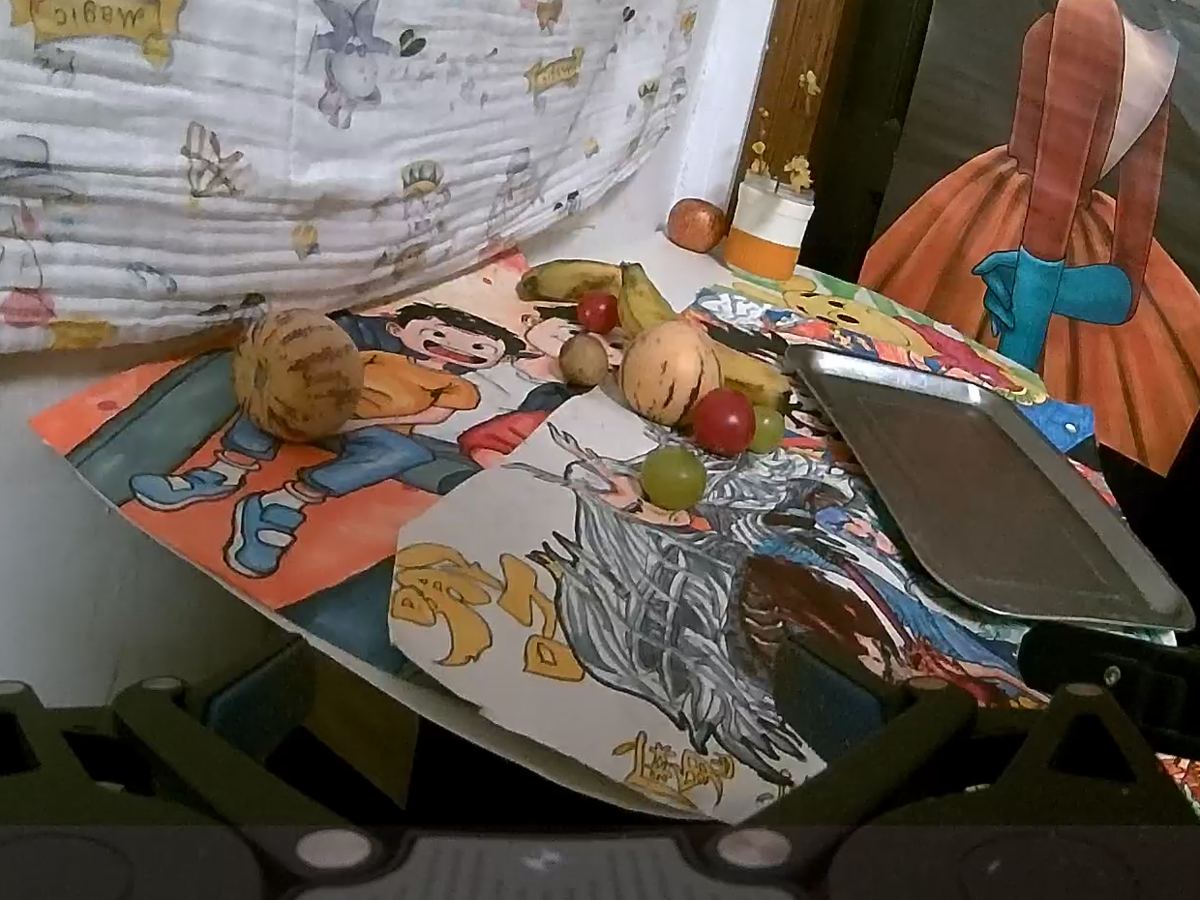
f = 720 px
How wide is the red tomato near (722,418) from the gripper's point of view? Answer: 3.1 centimetres.
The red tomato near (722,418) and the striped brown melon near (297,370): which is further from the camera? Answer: The red tomato.
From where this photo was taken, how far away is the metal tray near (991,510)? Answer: 35.6 centimetres.
